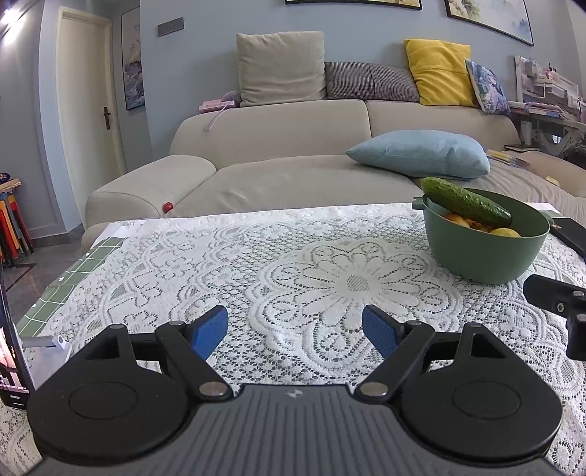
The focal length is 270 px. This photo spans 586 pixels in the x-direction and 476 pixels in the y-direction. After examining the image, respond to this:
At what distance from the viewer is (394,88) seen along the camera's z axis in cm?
116.7

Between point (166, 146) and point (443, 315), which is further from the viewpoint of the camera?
point (166, 146)

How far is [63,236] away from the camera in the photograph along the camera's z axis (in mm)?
1677

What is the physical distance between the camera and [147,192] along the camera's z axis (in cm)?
74.8

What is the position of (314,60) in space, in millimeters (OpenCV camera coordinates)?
(103, -941, 1167)

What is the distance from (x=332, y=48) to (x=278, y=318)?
1480 mm

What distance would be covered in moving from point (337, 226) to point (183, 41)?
4.971ft

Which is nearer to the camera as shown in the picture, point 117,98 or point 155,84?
point 155,84

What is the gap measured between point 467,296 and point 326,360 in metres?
0.190

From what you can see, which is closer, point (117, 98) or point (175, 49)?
point (175, 49)

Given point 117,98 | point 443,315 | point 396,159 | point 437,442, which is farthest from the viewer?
point 117,98

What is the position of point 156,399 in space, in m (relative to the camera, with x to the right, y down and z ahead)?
(-0.033, 0.037, 0.052)

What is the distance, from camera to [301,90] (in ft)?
3.988

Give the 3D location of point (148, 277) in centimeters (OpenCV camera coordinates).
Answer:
(-22.4, 5.0, 37.8)

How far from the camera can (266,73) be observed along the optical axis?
1.174 metres

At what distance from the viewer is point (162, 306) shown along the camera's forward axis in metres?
0.314

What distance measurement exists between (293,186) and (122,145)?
8.803 feet

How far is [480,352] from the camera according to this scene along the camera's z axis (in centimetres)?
7.7

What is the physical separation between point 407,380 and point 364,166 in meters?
0.854

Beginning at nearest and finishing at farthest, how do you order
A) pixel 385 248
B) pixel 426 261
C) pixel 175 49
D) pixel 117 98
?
pixel 426 261, pixel 385 248, pixel 175 49, pixel 117 98

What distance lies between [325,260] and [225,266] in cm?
14.5

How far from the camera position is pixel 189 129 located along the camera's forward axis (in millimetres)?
1233

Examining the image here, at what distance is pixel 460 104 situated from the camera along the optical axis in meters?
1.159
